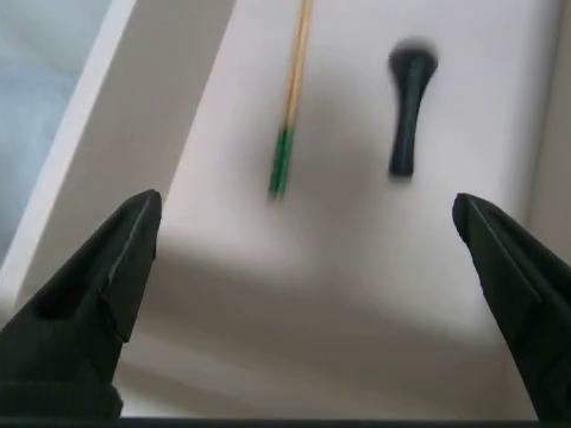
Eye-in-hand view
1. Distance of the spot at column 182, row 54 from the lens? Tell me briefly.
It's roughly 35.1 cm from the lens.
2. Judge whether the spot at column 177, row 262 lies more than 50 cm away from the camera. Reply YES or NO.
NO
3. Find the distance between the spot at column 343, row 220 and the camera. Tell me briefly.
I'd say 37.1 cm.
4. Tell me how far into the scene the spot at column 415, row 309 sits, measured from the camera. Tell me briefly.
The camera is 34.5 cm from the spot at column 415, row 309.
